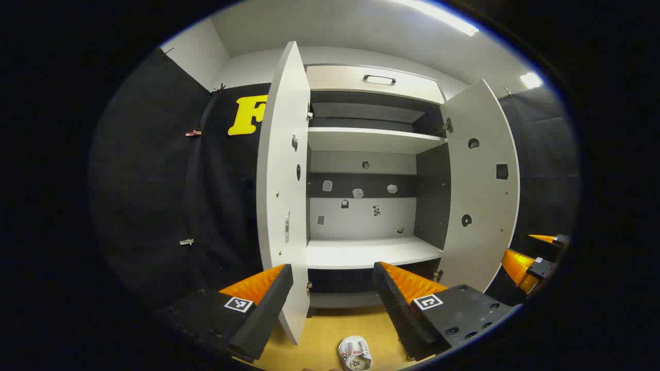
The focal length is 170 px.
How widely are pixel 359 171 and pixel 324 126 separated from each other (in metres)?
0.28

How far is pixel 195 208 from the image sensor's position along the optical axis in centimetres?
70.9

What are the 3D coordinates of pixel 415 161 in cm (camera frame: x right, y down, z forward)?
(40.9, -13.9, 69.0)

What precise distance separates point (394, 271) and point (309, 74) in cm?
66.8

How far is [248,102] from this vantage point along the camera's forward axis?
2.818 ft

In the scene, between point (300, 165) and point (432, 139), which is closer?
point (300, 165)

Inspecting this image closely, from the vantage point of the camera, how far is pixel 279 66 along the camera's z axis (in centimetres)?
19.2

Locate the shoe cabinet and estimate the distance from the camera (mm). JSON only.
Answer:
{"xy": [368, 252], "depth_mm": 497}

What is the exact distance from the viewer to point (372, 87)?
0.47m

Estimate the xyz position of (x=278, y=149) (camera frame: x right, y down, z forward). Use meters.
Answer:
(-0.071, -0.060, 0.219)

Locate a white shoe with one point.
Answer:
[355, 353]

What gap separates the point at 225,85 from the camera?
874 mm

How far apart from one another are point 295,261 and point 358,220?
0.41 metres

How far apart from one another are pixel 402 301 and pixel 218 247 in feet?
3.29

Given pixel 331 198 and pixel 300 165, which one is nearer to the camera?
pixel 300 165

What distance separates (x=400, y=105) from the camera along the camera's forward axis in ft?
1.74

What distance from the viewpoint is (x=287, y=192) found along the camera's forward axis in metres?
0.27

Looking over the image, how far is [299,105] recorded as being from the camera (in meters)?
0.32

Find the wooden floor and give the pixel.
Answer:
[324,330]

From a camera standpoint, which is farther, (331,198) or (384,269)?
(331,198)

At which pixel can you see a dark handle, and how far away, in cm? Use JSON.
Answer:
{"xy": [380, 76], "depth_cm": 47.0}
